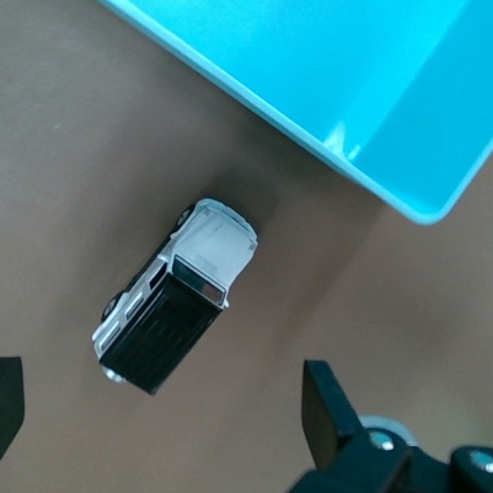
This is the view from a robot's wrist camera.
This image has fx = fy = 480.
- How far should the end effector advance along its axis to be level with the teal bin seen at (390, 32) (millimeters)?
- 173 millimeters.
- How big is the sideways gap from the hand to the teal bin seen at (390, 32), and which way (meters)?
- 0.142 meters to the right.
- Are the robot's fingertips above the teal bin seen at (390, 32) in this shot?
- No.
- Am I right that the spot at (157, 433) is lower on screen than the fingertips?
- Yes.
